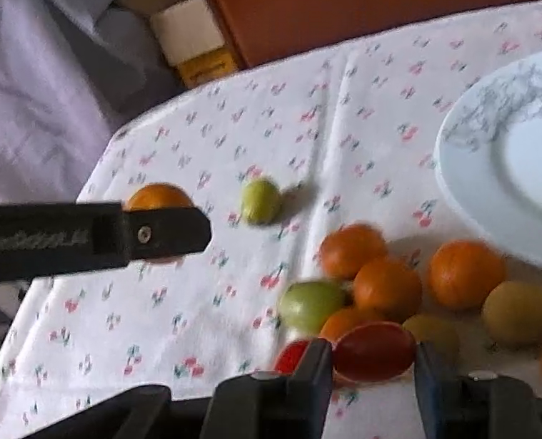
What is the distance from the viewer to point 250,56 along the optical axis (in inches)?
19.69

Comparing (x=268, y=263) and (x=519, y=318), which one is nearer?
(x=519, y=318)

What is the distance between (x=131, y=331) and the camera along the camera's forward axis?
0.31m

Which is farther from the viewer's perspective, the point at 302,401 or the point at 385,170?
the point at 385,170

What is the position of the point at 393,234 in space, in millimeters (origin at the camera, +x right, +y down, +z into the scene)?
(64, 8, 276)

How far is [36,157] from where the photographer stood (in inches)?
26.68

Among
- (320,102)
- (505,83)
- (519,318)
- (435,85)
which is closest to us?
(519,318)

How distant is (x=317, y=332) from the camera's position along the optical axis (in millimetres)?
233

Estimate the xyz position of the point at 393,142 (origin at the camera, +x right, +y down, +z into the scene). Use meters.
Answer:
(0.078, -0.050, 0.333)

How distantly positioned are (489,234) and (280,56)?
12.82 inches

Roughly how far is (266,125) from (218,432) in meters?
0.36

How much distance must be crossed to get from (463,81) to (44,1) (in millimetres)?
508

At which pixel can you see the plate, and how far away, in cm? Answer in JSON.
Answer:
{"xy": [521, 241], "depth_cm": 21.7}

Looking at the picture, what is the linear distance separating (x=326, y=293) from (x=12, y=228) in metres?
0.15

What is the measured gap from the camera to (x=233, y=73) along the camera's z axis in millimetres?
681

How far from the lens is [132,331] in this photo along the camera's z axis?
1.008ft

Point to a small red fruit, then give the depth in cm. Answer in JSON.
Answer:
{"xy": [375, 355], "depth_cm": 13.5}

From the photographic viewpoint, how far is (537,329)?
18.3cm

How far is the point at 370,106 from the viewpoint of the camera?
37.5 centimetres
